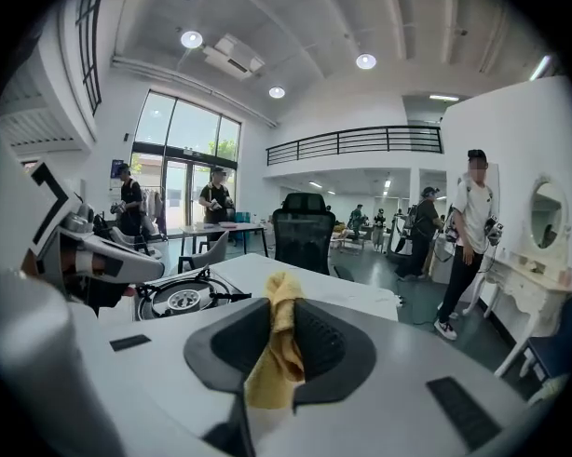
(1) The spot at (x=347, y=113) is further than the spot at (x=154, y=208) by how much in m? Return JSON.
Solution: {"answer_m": 0.61}
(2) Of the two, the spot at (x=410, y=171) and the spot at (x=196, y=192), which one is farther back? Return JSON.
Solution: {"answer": "spot at (x=196, y=192)"}
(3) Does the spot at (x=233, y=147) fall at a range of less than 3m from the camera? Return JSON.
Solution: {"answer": false}
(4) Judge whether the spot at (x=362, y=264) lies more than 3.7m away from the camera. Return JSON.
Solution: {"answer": false}
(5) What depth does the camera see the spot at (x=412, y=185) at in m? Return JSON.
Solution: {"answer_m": 2.77}
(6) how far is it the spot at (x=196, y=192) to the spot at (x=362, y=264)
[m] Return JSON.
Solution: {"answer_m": 5.01}
